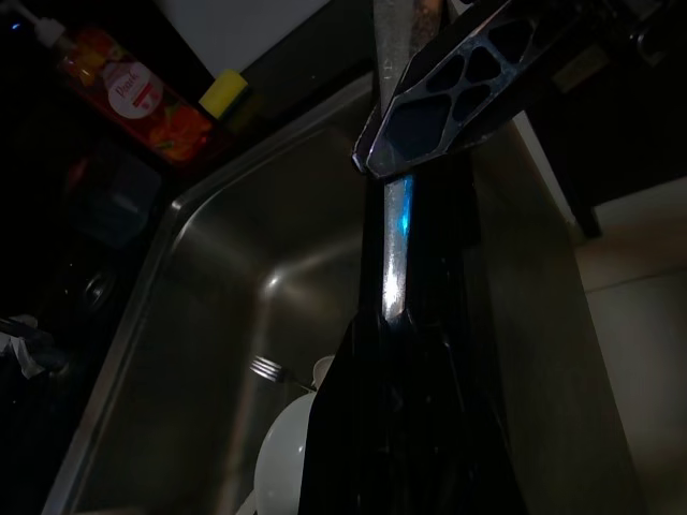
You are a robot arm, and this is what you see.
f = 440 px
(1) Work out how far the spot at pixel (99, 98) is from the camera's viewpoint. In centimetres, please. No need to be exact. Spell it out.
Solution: fifty-six centimetres
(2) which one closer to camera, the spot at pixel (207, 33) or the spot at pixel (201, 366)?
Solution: the spot at pixel (201, 366)
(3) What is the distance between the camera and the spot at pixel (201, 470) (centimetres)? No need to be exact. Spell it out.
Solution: fifty-two centimetres
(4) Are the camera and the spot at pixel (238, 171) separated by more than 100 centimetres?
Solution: nope
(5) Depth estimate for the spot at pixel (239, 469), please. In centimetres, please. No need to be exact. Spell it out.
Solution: fifty-five centimetres
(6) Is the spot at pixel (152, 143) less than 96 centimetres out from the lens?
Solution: yep
